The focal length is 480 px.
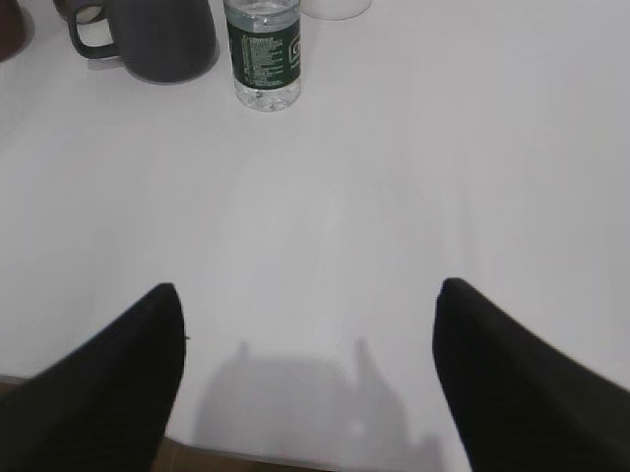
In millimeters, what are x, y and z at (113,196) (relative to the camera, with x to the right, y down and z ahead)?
(-149, -16, 356)

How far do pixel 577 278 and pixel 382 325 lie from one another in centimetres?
13.4

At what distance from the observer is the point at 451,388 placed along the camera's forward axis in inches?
4.34

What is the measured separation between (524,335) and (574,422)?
0.089 feet

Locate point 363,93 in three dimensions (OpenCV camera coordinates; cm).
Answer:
(4.1, -11.0, 42.6)

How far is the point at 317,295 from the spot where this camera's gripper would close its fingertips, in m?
0.191

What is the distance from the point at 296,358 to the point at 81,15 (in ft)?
1.330

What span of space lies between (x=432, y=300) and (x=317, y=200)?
0.358 feet

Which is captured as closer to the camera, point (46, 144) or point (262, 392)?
point (262, 392)

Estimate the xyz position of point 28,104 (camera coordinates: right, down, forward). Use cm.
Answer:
(-24.5, -9.6, 41.3)

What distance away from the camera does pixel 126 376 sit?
0.290ft

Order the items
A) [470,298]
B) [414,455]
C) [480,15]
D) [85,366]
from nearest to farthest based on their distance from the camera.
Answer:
[85,366] < [470,298] < [414,455] < [480,15]

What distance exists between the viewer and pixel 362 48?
467mm

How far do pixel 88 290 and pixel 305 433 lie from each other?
0.540ft

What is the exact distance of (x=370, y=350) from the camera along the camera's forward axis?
0.289 metres

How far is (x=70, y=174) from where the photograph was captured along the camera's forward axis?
368mm

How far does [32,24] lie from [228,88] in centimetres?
22.5

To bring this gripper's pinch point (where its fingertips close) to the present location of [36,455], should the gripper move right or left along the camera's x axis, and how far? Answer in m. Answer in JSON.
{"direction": "left", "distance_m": 0.034}

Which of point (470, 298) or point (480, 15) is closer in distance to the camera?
point (470, 298)

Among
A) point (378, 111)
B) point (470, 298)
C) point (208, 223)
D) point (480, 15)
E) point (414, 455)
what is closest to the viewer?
point (470, 298)

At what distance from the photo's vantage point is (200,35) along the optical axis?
1.363ft

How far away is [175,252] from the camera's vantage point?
0.329 m

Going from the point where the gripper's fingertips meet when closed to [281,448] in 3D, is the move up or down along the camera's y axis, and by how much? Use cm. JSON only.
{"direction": "down", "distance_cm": 9.8}

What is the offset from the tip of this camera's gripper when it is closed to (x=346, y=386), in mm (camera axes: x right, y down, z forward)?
(18, 71, 156)

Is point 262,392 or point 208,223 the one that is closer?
point 262,392

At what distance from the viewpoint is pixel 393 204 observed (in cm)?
35.3

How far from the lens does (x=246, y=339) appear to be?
29.3 cm
